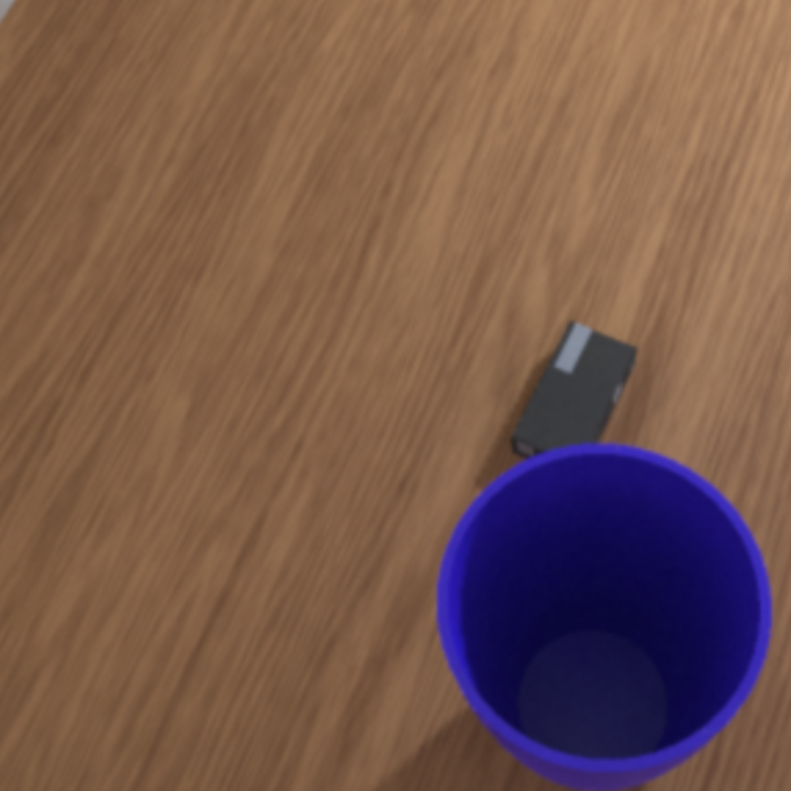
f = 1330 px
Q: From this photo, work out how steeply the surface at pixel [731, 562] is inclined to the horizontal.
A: 87 deg
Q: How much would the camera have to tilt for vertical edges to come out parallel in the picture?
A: 65 deg
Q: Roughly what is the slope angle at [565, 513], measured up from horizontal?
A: 85 deg
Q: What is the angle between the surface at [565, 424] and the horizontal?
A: 0 deg
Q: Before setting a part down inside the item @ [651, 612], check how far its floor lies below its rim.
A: 0.155m
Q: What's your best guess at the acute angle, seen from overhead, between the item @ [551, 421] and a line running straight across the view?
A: 62 deg
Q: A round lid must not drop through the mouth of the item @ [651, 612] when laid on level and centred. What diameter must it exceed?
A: 0.093m
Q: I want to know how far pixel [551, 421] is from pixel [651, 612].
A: 0.099m
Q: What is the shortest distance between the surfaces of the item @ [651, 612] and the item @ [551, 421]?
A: 0.059m
